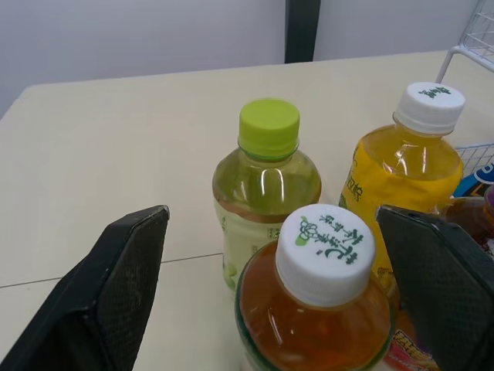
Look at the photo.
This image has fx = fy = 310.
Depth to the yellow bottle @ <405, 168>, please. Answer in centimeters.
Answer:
16.4
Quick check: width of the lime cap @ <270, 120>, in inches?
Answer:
1.1
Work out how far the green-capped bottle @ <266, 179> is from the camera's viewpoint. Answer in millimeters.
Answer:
154
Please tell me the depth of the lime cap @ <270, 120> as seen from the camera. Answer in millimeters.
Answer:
141
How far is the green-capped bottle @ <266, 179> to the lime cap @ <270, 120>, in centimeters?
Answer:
3.0
